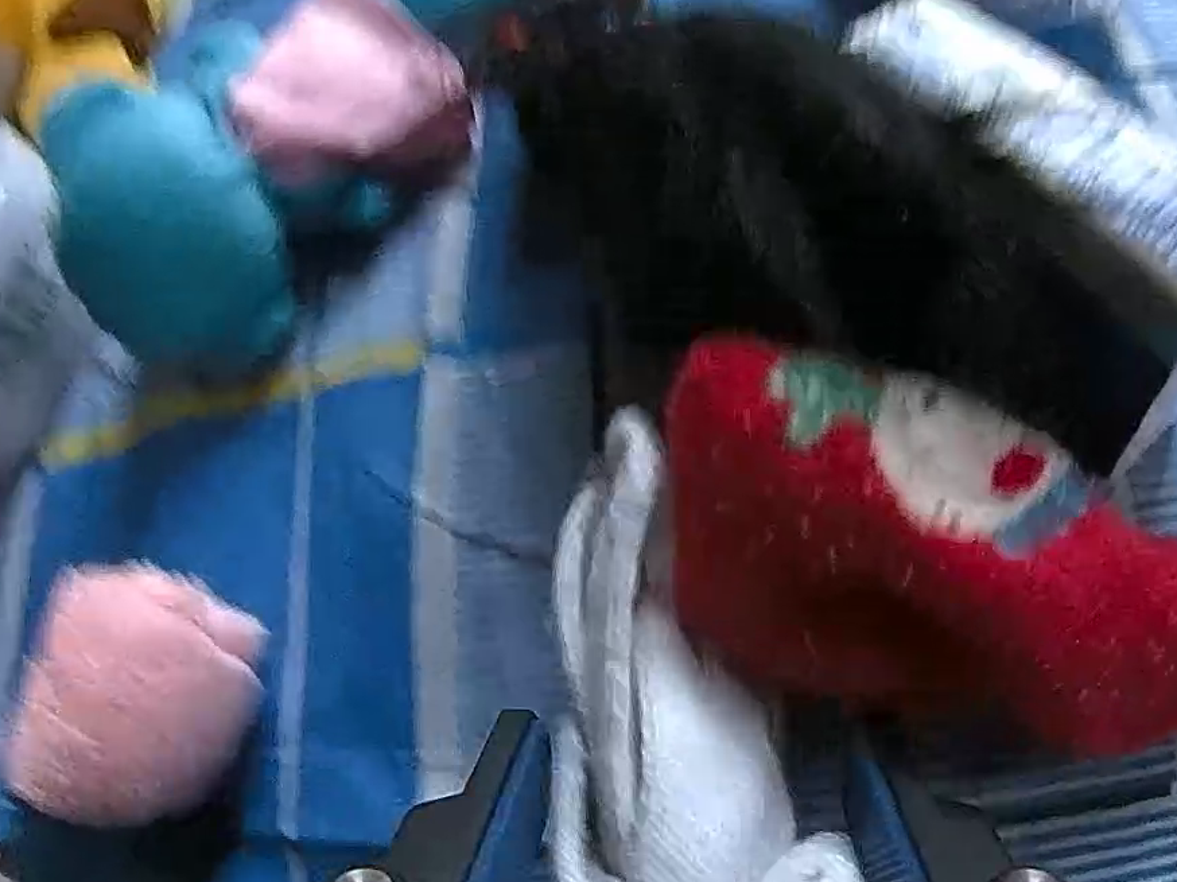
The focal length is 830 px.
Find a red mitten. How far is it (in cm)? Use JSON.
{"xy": [881, 537], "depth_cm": 9.8}
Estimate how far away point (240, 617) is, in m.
0.16
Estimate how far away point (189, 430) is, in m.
0.20
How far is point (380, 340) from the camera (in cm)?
18.5
